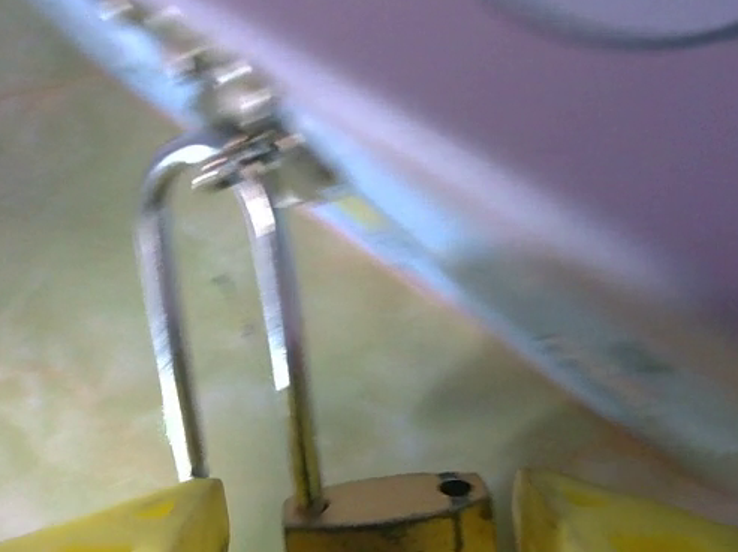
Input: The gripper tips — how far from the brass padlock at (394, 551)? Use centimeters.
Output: 1.5 cm
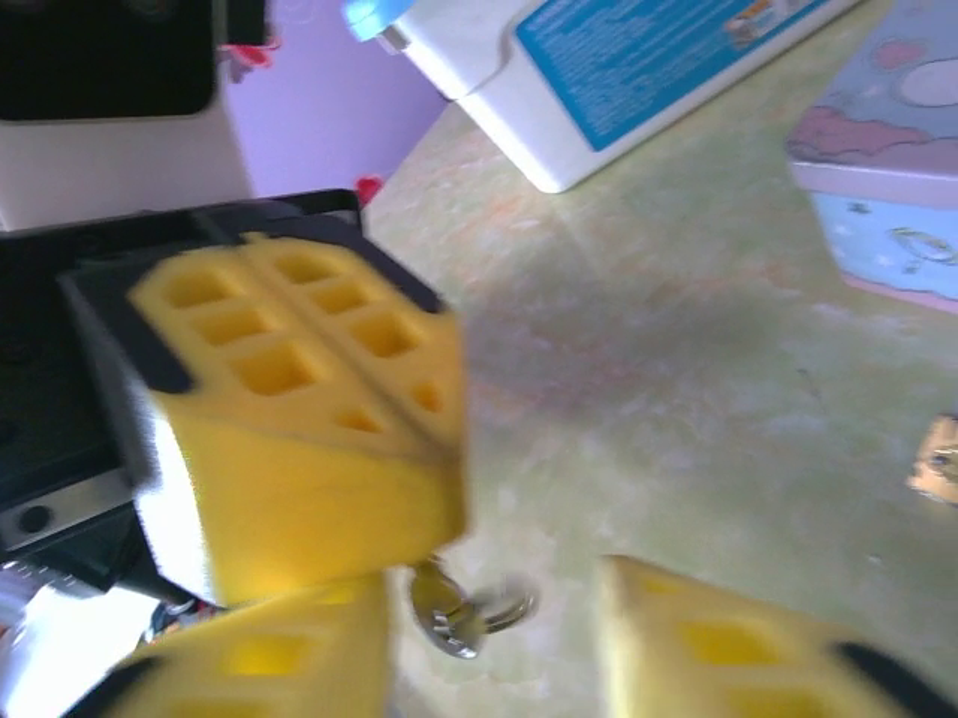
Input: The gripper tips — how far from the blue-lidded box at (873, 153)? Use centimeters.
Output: 18.3 cm
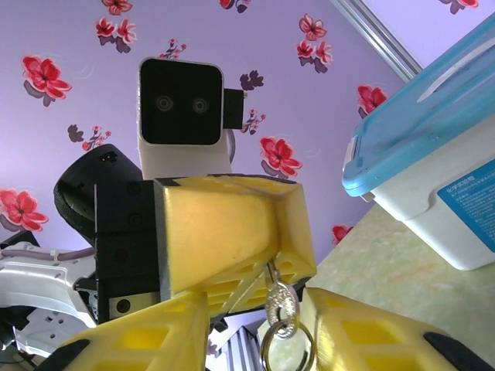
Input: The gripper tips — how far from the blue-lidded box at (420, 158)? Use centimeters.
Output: 24.9 cm
